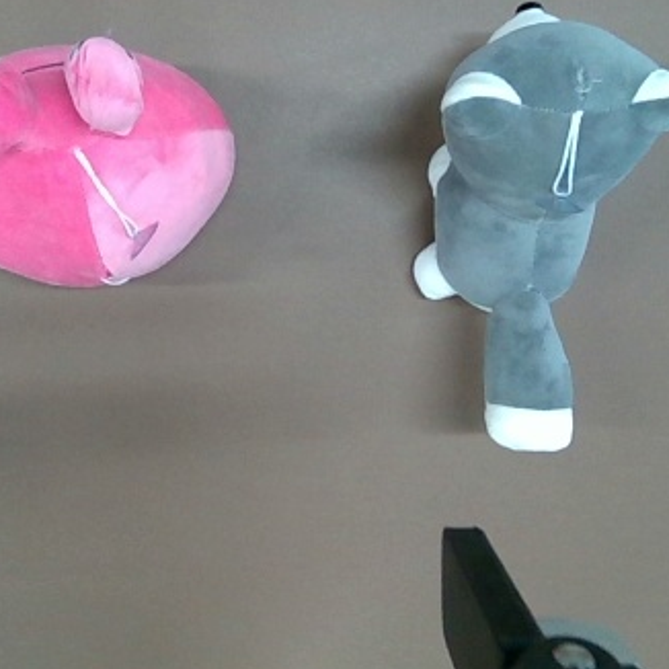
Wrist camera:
For the fingertips to be even with the pink toy, the arm must advance 27.6 cm.
The arm's lateral step to align the jaws with the pink toy is 8.4 cm to the left.
Pointing the TCP at the pink toy means moving it in the image up.
